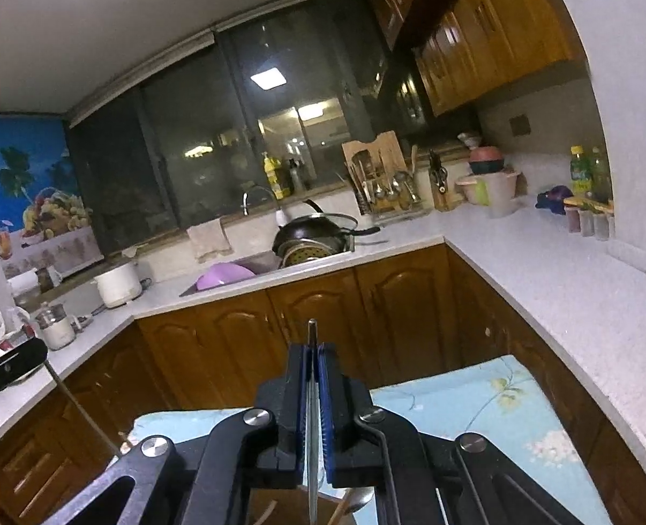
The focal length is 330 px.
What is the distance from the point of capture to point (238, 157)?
1848mm

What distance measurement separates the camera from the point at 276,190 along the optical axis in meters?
1.676

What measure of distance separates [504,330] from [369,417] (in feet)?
2.543

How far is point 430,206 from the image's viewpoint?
1.582m

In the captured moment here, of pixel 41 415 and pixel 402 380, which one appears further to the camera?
pixel 402 380

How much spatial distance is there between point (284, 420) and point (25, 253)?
211.7 cm

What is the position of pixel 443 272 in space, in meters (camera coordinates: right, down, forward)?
(0.456, 0.039, 1.196)

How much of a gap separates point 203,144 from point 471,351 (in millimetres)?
1816

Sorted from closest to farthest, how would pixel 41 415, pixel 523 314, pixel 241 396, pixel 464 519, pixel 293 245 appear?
pixel 464 519
pixel 523 314
pixel 41 415
pixel 293 245
pixel 241 396

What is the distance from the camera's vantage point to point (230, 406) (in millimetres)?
1481

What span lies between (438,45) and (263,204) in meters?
1.201

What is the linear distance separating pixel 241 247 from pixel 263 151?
1.880ft

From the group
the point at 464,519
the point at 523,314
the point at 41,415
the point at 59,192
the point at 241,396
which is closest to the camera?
the point at 464,519

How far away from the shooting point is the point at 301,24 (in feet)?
5.245

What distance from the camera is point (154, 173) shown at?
1913 mm

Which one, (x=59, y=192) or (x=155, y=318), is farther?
(x=59, y=192)

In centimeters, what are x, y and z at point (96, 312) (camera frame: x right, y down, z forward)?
(-132.5, 29.0, 159.6)

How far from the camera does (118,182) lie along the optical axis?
1940 millimetres

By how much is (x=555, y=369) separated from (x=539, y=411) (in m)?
0.130

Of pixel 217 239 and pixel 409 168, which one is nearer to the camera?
pixel 409 168

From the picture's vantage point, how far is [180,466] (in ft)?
0.198

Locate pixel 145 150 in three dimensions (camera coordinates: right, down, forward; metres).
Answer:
(-1.170, -0.748, 1.877)

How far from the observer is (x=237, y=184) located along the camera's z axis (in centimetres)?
188.3
